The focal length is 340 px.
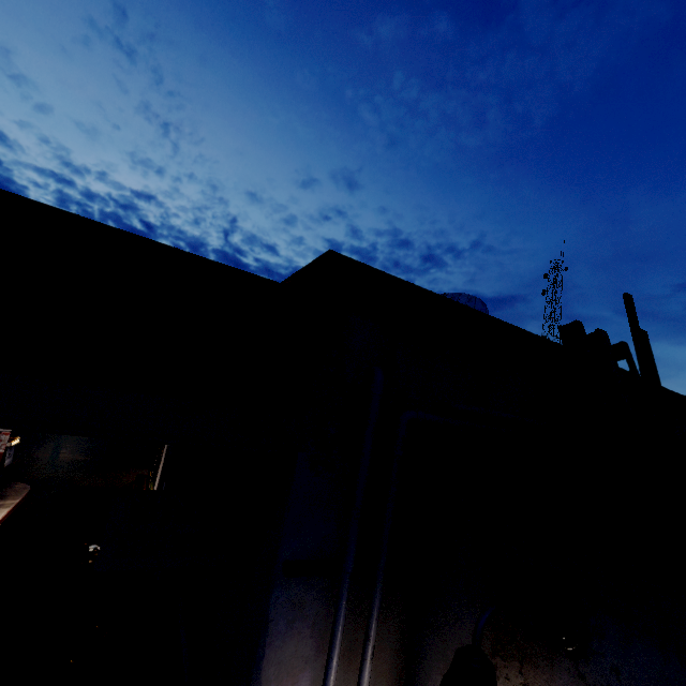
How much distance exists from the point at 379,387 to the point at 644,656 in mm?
1313

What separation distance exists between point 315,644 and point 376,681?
47 cm

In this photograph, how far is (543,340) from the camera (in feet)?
8.54

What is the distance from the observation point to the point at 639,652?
114 centimetres

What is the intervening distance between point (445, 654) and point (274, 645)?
867 millimetres

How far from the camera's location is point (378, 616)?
172 cm

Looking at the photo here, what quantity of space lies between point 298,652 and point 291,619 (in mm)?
168

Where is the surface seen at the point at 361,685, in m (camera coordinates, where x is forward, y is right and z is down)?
(1.66, 0.09, 1.65)

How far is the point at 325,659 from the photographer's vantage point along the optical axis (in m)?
1.70

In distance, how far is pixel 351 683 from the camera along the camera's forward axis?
69.2 inches

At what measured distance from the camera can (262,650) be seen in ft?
5.12

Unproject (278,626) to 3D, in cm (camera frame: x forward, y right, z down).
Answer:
(160, -30, 132)

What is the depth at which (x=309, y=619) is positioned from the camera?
167 cm

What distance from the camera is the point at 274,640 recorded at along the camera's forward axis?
5.22 feet

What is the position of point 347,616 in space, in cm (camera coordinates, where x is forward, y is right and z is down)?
(177, 2, 142)

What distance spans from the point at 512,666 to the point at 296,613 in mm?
968

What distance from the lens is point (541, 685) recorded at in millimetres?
1355
